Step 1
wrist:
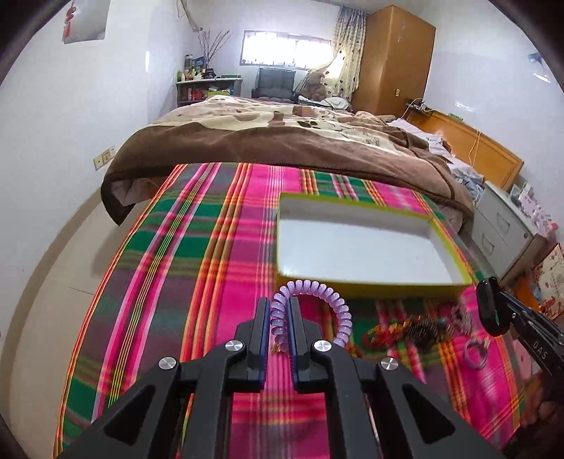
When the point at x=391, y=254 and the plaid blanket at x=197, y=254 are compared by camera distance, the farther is the point at x=391, y=254.
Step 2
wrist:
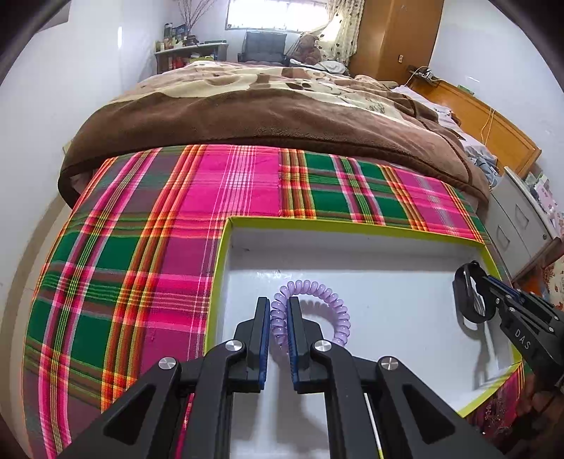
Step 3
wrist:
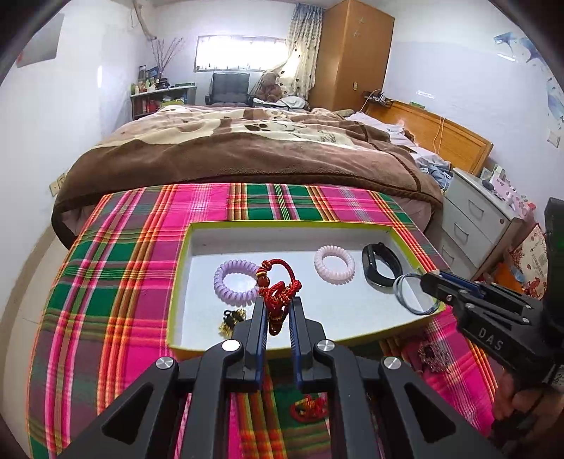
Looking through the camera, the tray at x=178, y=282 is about 182 millimetres away.
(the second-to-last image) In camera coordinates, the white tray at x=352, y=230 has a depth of 154 millimetres.
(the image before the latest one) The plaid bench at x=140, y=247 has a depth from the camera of 154 millimetres.
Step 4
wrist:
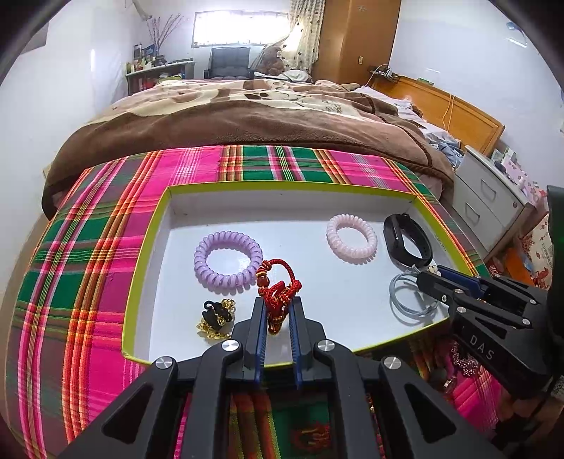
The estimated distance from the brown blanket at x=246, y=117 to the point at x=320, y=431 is 725 millimetres.
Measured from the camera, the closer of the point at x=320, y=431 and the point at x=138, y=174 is the point at x=320, y=431.
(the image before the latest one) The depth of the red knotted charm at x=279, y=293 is 116 millimetres.
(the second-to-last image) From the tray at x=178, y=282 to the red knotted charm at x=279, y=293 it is 114 millimetres.
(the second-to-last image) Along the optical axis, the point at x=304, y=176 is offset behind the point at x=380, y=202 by 268 millimetres.
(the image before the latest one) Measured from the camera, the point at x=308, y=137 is 956 millimetres away.
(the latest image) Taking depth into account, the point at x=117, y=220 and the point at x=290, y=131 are 553 millimetres apart.
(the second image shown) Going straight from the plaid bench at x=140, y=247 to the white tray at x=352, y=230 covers 170 millimetres.
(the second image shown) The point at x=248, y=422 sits 93 millimetres from the camera.
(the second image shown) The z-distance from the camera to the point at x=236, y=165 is 231 millimetres.
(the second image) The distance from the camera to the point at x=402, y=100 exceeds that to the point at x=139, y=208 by 702 millimetres.
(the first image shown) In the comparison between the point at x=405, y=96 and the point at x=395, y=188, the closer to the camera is the point at x=395, y=188.
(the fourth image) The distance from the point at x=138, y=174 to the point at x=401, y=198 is 342 millimetres.
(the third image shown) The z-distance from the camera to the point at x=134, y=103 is 1661 millimetres.
